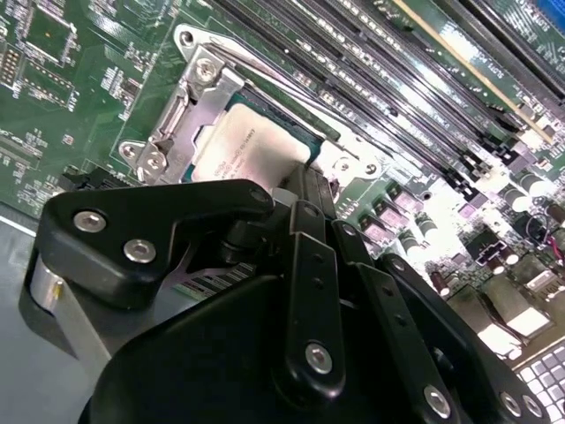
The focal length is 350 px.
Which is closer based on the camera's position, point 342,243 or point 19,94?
point 342,243

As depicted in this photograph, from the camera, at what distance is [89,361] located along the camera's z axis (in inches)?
2.63

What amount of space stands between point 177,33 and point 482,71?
12.1cm

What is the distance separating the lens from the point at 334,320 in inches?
2.91

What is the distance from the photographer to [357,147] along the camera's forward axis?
0.509ft

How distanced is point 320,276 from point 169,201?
4.3cm

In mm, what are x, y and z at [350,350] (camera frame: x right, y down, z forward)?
(15, 32, 79)

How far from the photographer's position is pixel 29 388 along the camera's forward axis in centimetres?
21.9

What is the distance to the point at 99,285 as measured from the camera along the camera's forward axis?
0.068 metres

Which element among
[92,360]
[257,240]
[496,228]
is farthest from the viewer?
[496,228]

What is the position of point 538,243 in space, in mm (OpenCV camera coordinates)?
(118, 16, 158)

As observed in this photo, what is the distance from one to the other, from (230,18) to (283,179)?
0.225 ft

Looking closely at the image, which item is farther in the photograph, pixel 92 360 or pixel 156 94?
pixel 156 94

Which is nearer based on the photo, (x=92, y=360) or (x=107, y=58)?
(x=92, y=360)

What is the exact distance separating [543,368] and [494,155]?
0.352 ft

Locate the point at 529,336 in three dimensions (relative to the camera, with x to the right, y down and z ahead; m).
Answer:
(0.125, 0.064, 0.174)

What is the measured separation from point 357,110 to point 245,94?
0.155 ft

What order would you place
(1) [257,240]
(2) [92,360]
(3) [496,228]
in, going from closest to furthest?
1. (2) [92,360]
2. (1) [257,240]
3. (3) [496,228]

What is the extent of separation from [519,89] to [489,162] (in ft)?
0.102

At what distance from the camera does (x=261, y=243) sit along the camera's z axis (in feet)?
0.366

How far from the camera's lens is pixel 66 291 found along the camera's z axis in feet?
0.230

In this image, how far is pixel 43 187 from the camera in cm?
17.0

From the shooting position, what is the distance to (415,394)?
6.5 cm
